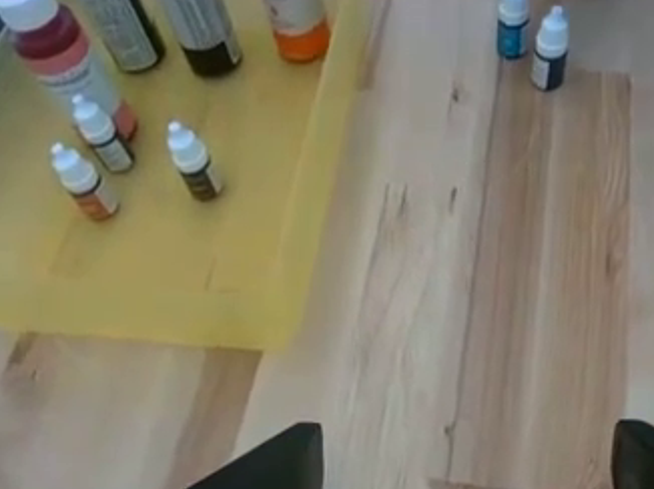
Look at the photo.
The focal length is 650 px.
Question: Numbering the items starting from the image's right edge, which gets number 1, the cap near <23, 3> or the tiny food coloring bottle near <189, 151>?
A. the cap B. the tiny food coloring bottle
Answer: B

Question: Going left to right through the image, is the cap near <23, 3> the first of the cap near <23, 3> and the dark food coloring bottle near <215, 35> you would count?
A. yes B. no
Answer: A

